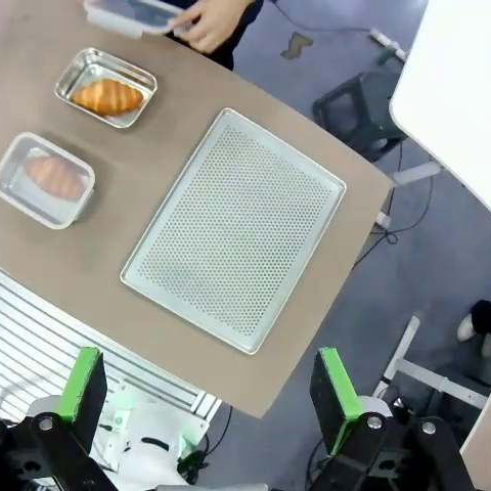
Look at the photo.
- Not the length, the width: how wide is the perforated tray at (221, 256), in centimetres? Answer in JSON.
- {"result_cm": 30.5}
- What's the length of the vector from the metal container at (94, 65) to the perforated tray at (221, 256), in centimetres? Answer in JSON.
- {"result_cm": 48.1}
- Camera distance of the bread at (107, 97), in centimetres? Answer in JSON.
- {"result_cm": 65.4}
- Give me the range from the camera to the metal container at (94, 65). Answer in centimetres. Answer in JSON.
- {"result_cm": 68.8}
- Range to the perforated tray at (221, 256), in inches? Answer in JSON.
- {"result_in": 28.3}
